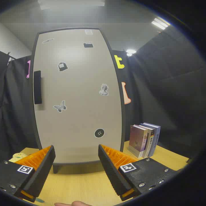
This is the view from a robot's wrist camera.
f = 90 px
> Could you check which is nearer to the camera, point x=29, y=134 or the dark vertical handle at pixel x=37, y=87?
dark vertical handle at pixel x=37, y=87
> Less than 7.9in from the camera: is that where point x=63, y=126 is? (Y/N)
N
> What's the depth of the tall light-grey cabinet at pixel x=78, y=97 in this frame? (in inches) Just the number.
13.1
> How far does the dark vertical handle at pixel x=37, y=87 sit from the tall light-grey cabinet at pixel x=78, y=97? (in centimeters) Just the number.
15.7
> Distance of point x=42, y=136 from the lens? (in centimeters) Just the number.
28.6
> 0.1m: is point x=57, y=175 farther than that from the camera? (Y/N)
Y
